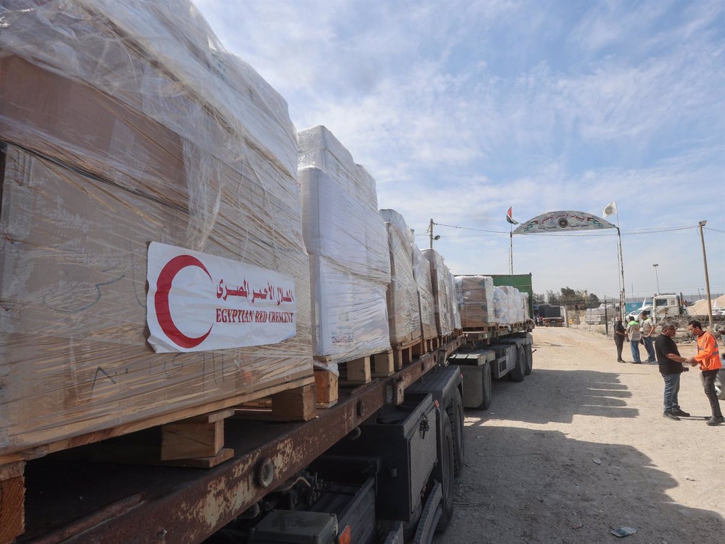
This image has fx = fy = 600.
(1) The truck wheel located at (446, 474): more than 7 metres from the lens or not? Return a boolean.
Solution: False
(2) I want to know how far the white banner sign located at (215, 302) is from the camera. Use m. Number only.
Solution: 1.85
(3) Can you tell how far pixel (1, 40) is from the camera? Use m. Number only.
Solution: 1.43
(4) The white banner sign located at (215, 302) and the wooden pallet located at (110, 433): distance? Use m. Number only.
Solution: 0.49
